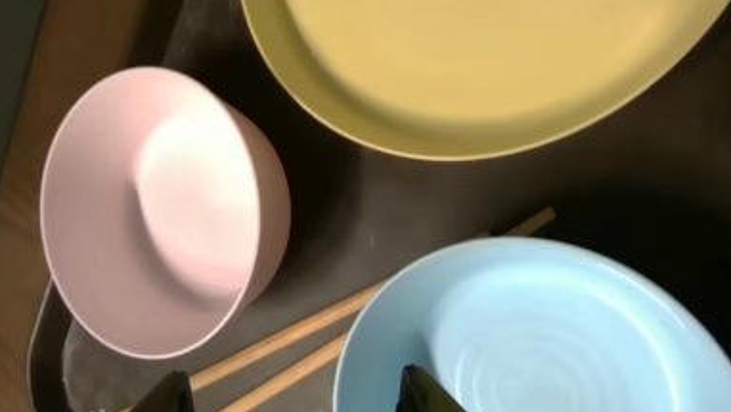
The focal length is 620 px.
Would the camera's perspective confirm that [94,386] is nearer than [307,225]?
No

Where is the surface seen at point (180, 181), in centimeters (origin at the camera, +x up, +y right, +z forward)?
(1.2, -8.8, 28.5)

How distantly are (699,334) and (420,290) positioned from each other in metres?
0.078

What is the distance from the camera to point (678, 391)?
20.4 centimetres

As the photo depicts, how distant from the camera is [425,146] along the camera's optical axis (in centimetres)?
23.5

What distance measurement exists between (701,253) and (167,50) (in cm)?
23.8

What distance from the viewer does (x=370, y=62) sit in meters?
0.253

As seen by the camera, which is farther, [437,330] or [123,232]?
[123,232]

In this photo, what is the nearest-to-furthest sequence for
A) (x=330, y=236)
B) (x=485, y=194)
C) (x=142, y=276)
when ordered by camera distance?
(x=485, y=194)
(x=330, y=236)
(x=142, y=276)

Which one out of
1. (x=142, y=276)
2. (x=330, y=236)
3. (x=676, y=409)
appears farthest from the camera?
(x=142, y=276)

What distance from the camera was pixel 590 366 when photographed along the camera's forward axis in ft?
0.727

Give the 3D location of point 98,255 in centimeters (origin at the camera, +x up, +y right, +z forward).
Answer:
(-2.4, -12.9, 28.6)

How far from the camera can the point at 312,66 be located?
0.260m

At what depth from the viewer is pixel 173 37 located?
0.960 ft

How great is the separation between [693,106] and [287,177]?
152mm

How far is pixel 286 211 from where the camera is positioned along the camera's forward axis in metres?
0.258

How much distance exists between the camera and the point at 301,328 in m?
0.270

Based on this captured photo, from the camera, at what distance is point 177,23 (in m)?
0.291

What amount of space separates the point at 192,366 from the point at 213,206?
0.263ft

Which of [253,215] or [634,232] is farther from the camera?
[253,215]

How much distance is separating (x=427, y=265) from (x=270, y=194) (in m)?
0.073

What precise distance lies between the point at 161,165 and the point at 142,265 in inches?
1.93

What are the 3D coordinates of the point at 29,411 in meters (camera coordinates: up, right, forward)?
(-0.121, -0.197, 0.342)
